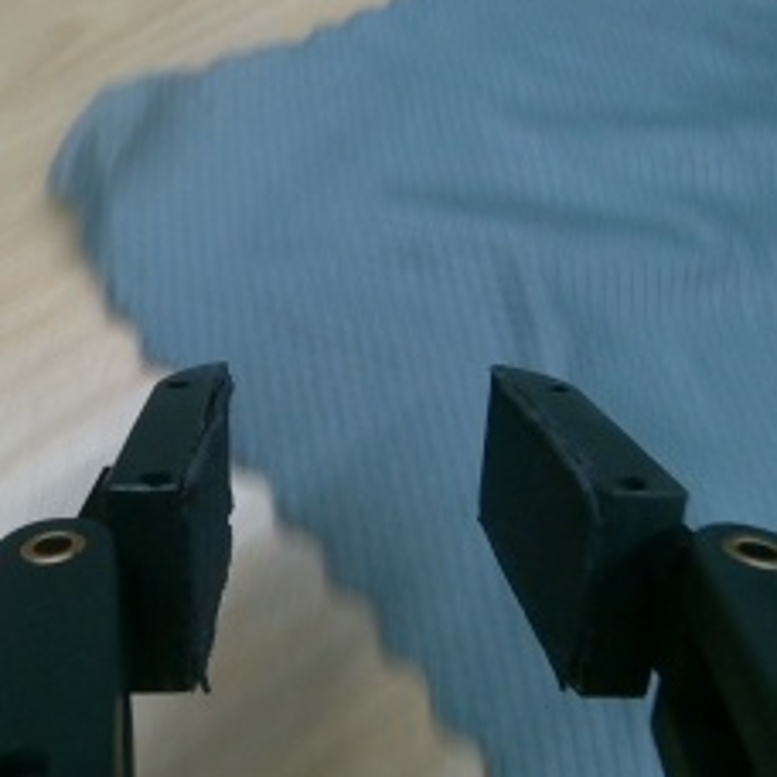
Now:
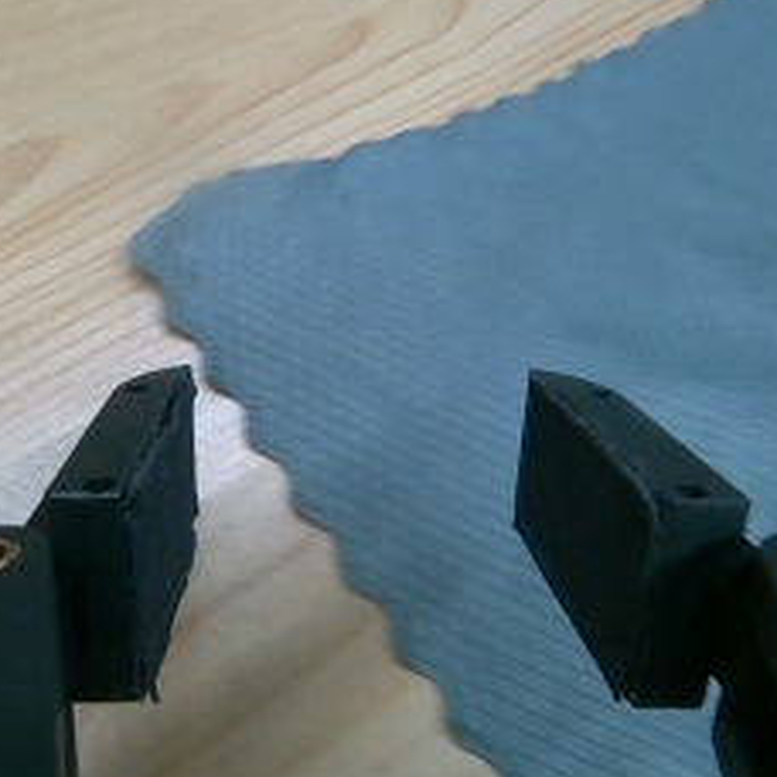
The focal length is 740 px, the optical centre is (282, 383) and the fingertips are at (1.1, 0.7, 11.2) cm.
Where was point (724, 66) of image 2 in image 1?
out of view
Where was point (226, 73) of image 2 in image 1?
[100, 12]
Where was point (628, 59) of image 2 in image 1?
out of view
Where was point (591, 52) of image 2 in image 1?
out of view
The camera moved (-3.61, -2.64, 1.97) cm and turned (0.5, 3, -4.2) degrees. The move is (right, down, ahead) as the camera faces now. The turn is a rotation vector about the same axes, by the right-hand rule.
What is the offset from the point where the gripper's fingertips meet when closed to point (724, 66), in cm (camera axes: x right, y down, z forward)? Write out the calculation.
Same point in image 1: out of view, so can't triangulate
Depth ≈ 19.1 cm
Right of the camera = (x - centre x) · depth / focal length = (724 - 282) · 19.1 / 740 = 11.4 cm
Down from the camera = (y - centre y) · depth / focal length = (66 - 383) · 19.1 / 740 = -8.2 cm
Offset = (right, down, depth) - fingertips = (11.4, -8.2, 19.1) - (1.1, 0.7, 11.2) = (10.3, -8.9, 7.9) cm
Is that point where the fingertips would close? no
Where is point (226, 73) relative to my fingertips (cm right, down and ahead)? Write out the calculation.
Same point in image 1: (100, 12)
Lens distortion: small
With the camera's turn undone = (100, 12) rotated by (-0.5, -3, 4.2) degrees = (87, 1)
Disparity in x = 87 - 226 = -139 px
Pixels from centre = 87 - 282 = -195 px
Depth = (focal length · move right - pixels from centre · move ahead) / disparity = (740 · (-3.61) - (-195) · 1.97) / (-139) = (-2671.4 - (-384.15)) / (-139) = -2287.25 / (-139) = 16.5 cm
Right of the camera = (x - centre x) · depth / focal length = (226 - 282) · 16.5 / 740 = -1.2 cm
Down from the camera = (y - centre y) · depth / focal length = (73 - 383) · 16.5 / 740 = -6.9 cm
Offset = (right, down, depth) - fingertips = (-1.2, -6.9, 16.5) - (1.1, 0.7, 11.2) = (-2.3, -7.6, 5.3) cm
Is that point where the fingertips would close? no
